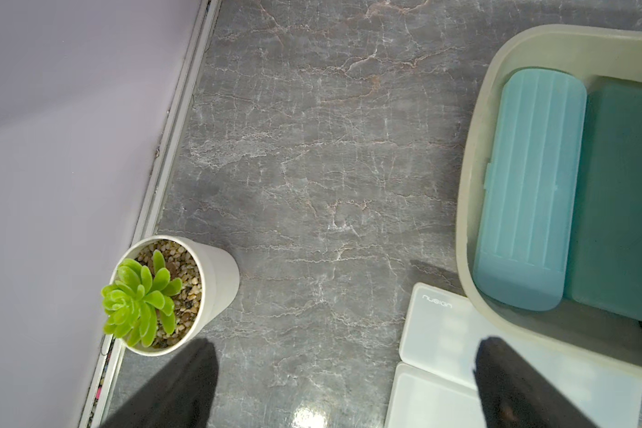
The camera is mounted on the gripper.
### Tell the distance of the fingers tips to the small succulent pot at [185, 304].
(1) 58.0 centimetres
(2) 36.0 centimetres
(3) 93.6 centimetres
(4) 22.3 centimetres
(4) 22.3 centimetres

